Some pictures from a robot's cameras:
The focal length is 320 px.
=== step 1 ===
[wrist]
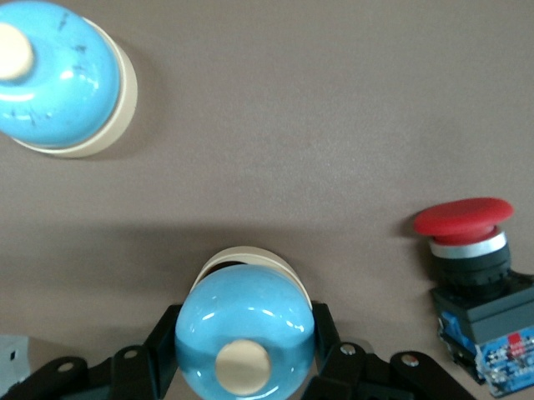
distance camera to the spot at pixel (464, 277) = 13.4 cm
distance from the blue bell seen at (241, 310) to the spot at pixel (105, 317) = 8.0 cm
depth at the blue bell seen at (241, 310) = 11.8 cm
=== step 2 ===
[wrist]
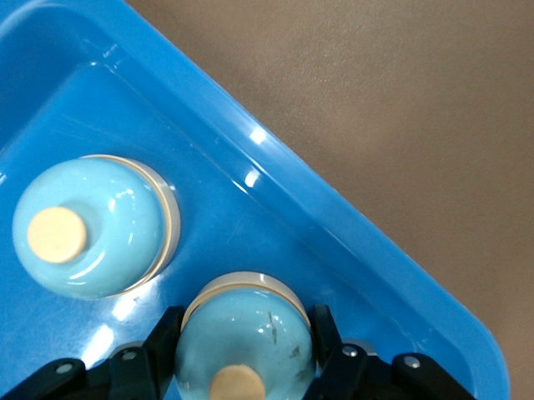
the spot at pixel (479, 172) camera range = 15.8 cm
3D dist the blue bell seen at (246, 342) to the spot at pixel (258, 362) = 0.8 cm
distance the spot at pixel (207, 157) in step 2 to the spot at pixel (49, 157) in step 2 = 7.7 cm
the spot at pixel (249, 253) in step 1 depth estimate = 14.7 cm
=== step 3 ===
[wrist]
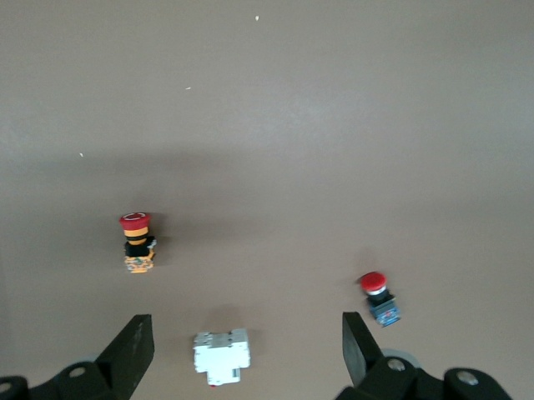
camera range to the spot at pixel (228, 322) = 49.4 cm
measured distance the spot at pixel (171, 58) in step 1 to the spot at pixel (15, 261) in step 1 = 12.3 cm
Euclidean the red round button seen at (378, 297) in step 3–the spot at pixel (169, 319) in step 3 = 31.6 cm
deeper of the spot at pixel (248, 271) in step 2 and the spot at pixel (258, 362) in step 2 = the spot at pixel (248, 271) in step 2
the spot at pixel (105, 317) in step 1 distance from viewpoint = 15.5 cm
